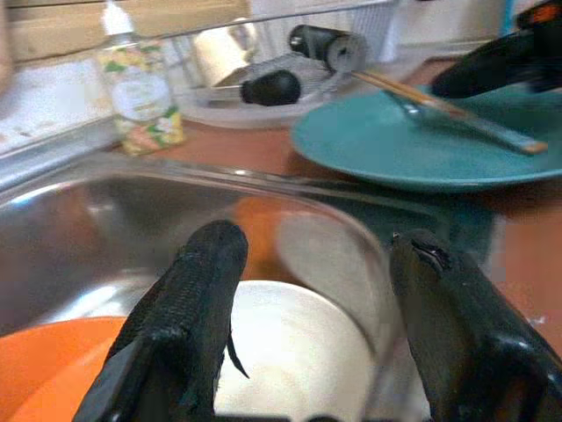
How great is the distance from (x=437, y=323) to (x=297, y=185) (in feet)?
0.723

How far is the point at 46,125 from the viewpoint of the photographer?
43.0cm

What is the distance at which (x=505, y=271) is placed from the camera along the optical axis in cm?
18.2

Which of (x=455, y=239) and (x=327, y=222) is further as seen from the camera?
(x=327, y=222)

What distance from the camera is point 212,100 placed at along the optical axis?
1.676 feet

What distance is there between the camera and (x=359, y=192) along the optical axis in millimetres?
262

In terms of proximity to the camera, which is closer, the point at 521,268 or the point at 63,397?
the point at 521,268

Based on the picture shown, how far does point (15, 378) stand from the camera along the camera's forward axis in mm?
264

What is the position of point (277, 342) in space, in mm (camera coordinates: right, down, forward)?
(-6, 101, 278)

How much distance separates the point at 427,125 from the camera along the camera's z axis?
345 millimetres

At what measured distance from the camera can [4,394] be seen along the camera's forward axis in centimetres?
25.6

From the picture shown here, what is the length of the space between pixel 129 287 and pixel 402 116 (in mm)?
354

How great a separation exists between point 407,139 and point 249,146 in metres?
0.169

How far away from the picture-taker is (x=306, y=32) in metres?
0.606

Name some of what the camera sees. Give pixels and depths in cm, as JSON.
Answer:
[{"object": "white bowl", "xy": [299, 351], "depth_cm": 26.5}]

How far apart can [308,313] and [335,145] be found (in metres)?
0.150

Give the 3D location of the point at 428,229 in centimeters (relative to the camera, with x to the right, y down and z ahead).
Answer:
(8.7, 0.9, 21.3)

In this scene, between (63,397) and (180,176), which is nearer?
(63,397)
